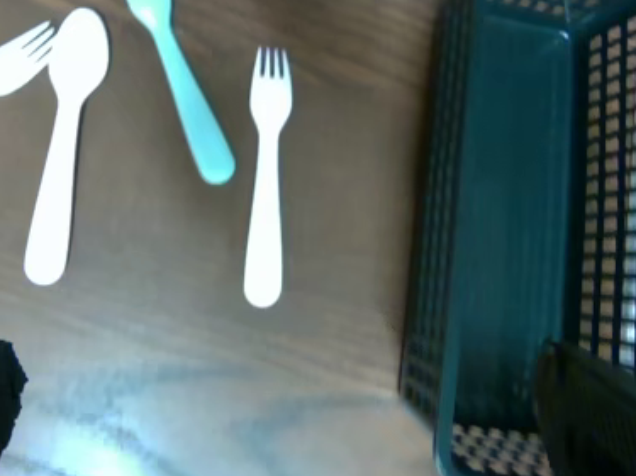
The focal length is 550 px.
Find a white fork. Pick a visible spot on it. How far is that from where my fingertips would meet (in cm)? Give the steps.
Where the fingertips would meet: pixel (265, 371), depth ≈ 9.5 cm
White fork: pixel (272, 82), depth ≈ 34.5 cm
Forward = object depth − fingertip depth = 34.5 − 9.5 = 25.0 cm
Right of the fingertips ≈ 0.2 cm
Down from the fingertips ≈ -9.3 cm
Total distance = √(forward² + right² + down²) = √(25.0² + 0.2² + (-9.3)²) = 26.7 cm
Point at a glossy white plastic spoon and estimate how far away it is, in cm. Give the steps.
Pixel: (75, 60)
Edges: (32, 281), (89, 11)
Apparent span = √((89 − 32)² + (281 − 11)²) = 276 px
Actual span ≈ 16.4 cm
Depth = focal length × actual span ÷ apparent span = 550 × 16.4 ÷ 276 = 32.7 cm
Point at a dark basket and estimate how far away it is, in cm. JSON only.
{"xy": [555, 244], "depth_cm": 35.5}
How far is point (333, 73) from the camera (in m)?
0.356
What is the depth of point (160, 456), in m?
0.305
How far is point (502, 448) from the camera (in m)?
0.300
